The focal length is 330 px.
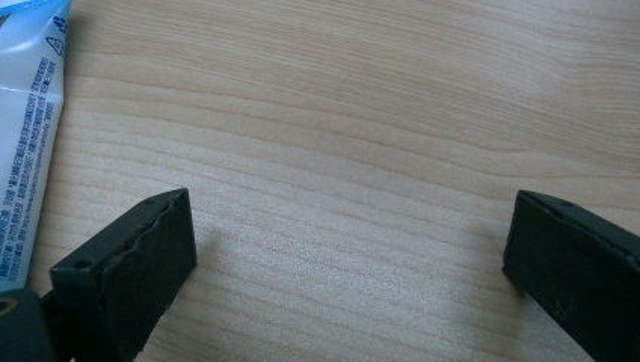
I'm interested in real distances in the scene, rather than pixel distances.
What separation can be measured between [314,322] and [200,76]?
4.01 inches

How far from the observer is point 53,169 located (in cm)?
11.2

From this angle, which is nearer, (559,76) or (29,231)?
(29,231)

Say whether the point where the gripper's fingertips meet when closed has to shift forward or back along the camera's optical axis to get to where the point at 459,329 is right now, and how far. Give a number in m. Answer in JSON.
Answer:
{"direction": "back", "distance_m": 0.020}

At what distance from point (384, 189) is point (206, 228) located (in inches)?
2.32

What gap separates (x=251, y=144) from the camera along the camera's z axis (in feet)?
0.383

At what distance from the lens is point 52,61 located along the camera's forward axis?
0.122 m

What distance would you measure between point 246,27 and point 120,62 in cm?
5.4

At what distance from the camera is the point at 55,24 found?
12.7cm

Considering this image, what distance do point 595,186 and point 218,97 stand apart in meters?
0.140

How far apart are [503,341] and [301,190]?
0.074 m

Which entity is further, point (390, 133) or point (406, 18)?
point (406, 18)

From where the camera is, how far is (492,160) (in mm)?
116

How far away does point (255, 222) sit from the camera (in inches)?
4.10

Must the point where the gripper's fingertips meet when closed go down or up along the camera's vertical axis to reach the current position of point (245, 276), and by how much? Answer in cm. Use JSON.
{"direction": "down", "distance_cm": 2.2}

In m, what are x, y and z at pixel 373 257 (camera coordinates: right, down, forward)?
(0.017, 0.023, 0.100)

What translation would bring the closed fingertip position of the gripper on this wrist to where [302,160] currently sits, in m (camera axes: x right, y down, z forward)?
(-0.015, -0.014, 0.002)

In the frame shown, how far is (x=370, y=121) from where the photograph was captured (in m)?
0.122

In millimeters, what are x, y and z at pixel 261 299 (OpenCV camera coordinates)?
(-17, 34, 94)

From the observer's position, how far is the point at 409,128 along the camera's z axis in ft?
0.398

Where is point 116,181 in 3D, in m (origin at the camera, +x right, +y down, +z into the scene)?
(-0.068, 0.000, 0.110)

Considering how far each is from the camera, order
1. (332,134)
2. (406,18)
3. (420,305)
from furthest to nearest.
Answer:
(406,18)
(332,134)
(420,305)

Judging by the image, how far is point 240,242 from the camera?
10.1cm

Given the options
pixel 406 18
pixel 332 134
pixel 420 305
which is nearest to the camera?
pixel 420 305

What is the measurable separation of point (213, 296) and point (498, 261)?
0.286 feet

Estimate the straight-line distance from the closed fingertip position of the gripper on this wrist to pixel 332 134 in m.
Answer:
0.024
